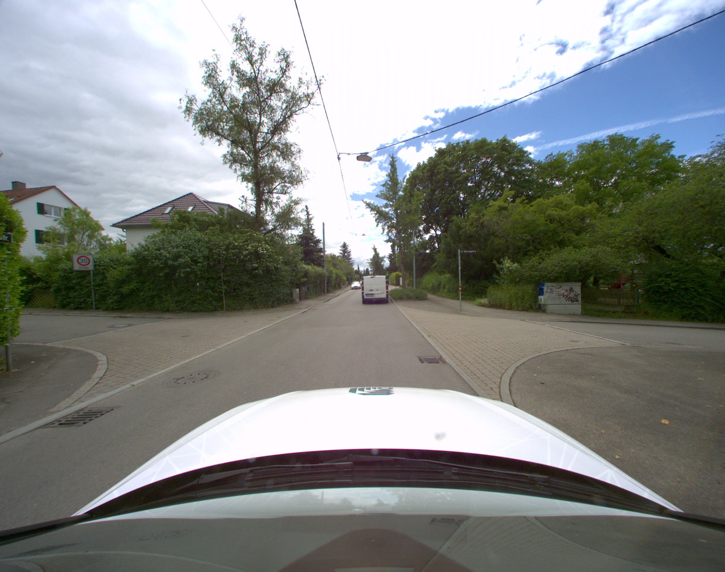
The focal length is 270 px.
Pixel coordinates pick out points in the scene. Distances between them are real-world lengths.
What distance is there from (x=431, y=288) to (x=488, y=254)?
9468mm

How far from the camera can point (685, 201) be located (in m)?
13.3

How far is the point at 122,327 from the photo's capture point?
1033 centimetres

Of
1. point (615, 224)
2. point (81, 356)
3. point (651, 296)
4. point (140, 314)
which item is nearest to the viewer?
point (81, 356)

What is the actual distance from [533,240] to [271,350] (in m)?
22.6

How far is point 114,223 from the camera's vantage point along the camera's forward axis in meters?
25.1

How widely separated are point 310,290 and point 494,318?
19.2 metres

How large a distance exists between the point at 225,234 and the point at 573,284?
20.1 metres

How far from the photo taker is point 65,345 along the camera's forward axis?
740 cm

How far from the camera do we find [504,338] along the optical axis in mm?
7792

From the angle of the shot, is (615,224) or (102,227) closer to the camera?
(615,224)

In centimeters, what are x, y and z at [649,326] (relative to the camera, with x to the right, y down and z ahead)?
(1258, 183, 1211)

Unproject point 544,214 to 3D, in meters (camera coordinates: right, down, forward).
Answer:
(12.80, -5.02, 19.61)

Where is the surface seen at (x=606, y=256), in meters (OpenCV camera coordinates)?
(13.38, -1.54, 15.19)

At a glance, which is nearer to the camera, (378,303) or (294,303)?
(378,303)

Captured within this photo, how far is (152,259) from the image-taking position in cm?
1375

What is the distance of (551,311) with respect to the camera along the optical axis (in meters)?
14.0

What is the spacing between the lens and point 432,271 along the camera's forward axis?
35793 mm

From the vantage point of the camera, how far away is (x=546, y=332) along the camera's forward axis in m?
8.93

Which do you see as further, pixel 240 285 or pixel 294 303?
pixel 294 303

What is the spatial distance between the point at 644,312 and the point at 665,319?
149cm

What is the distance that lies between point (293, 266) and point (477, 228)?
13.8 meters

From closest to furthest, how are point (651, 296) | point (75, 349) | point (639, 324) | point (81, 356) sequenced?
1. point (81, 356)
2. point (75, 349)
3. point (639, 324)
4. point (651, 296)
